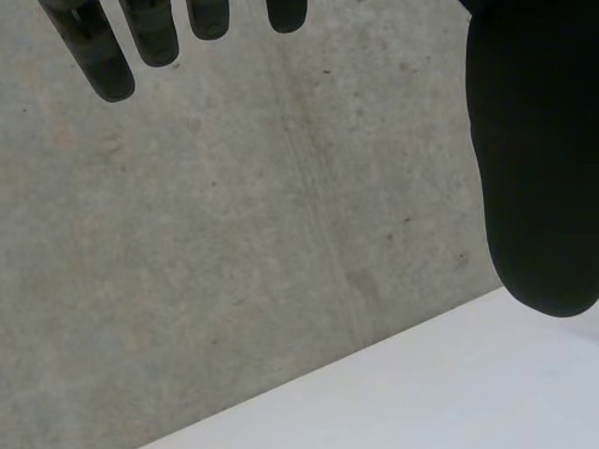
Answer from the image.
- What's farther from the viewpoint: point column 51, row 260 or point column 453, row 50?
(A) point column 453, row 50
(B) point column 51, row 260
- A
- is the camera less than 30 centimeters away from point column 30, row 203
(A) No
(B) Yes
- A
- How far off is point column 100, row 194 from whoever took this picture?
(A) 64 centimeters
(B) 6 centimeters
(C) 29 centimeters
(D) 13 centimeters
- A
